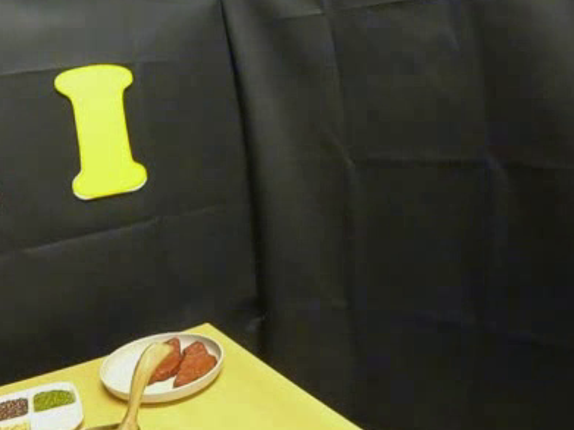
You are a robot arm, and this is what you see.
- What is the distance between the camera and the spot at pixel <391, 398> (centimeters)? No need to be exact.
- It's about 105 cm away.
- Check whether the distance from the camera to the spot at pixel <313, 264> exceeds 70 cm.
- Yes
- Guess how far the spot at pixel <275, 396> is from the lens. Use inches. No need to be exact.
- Roughly 25 in.
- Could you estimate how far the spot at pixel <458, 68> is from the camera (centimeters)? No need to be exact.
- About 84 cm.
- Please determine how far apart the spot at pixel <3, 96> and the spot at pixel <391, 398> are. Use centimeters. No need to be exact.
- I'd say 115 cm.
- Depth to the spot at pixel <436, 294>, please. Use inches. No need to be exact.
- Maybe 38 in.
